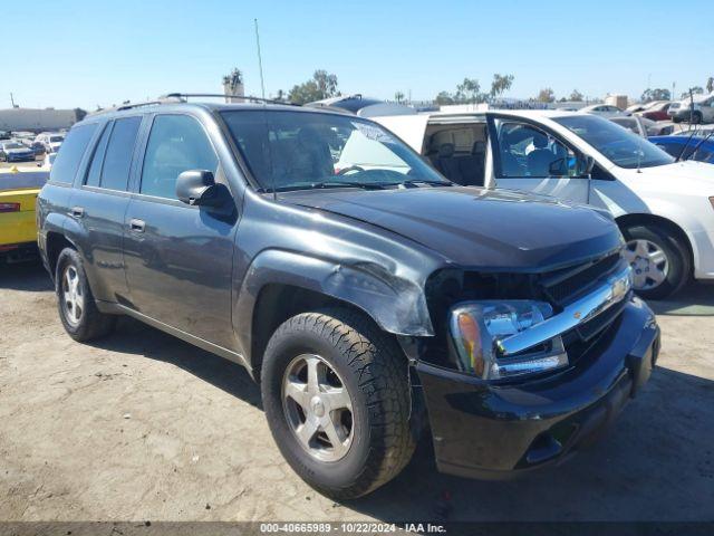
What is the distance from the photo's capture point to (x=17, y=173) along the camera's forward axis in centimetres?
756

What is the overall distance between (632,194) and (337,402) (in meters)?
4.19

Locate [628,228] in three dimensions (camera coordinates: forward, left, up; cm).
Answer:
(563, -260, 38)

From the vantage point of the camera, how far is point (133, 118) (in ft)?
13.9

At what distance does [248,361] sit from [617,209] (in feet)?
13.4

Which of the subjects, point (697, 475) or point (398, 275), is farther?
point (697, 475)

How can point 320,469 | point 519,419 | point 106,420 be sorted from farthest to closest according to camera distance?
point 106,420, point 320,469, point 519,419

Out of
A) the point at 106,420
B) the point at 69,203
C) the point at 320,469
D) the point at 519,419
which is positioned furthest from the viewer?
the point at 69,203

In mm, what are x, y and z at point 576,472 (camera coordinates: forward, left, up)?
(2955, -1102, -1029)

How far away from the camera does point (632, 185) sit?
5.57 meters

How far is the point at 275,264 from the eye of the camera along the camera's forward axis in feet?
9.17

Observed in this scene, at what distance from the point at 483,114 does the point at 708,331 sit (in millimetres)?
2995

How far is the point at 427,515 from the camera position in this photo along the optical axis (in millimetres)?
2652

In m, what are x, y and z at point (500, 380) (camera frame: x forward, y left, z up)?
(2.22, -0.54, -0.42)

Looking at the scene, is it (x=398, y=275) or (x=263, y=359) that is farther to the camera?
(x=263, y=359)

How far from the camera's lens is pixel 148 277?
3.71m

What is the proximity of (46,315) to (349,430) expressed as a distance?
14.3 ft

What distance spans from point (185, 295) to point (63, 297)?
2.17 meters

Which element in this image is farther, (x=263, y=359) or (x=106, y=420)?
(x=106, y=420)

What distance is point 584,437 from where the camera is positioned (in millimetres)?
2342

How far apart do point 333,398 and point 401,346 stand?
449mm

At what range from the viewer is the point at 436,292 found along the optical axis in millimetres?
2305

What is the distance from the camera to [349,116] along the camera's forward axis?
4.22 meters
